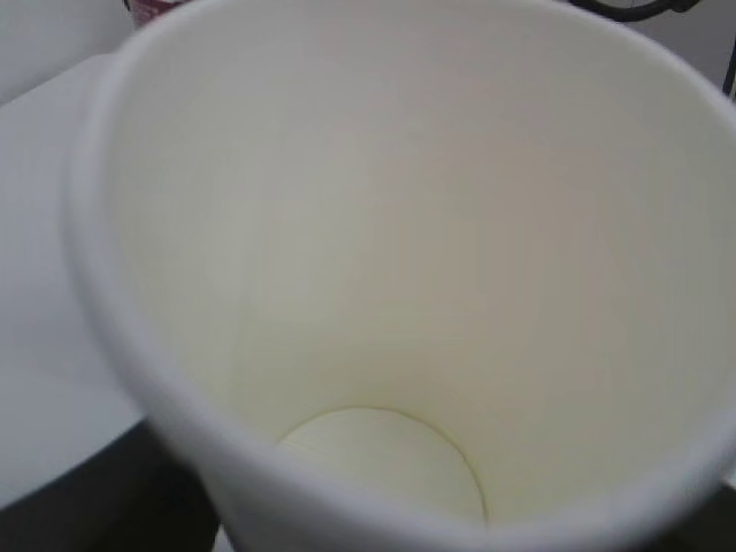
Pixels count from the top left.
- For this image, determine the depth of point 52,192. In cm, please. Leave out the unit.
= 39.5
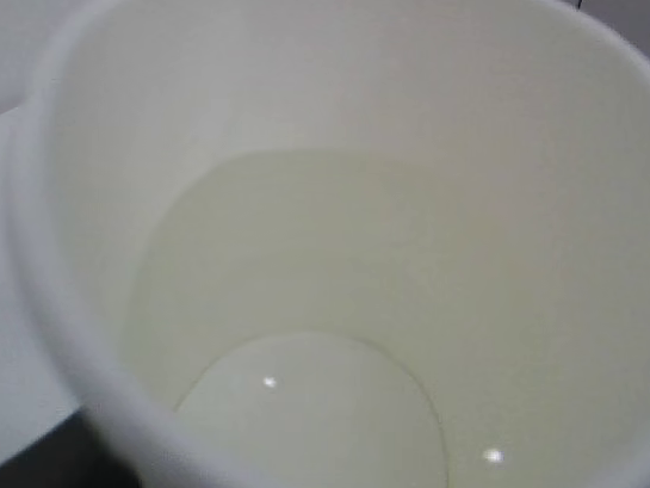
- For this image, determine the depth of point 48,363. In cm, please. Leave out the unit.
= 28.5
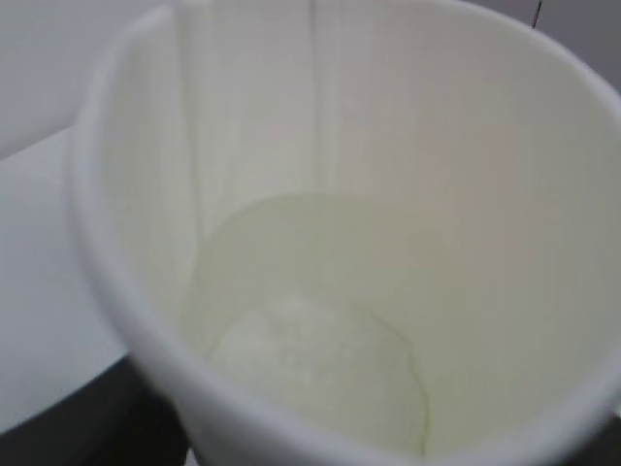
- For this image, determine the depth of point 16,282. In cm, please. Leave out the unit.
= 32.1
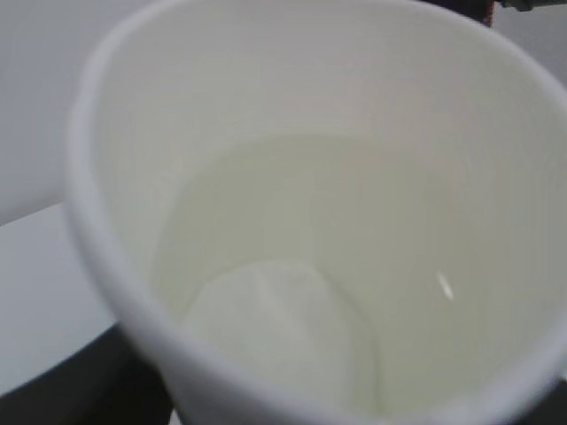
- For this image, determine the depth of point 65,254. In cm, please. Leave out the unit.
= 34.6
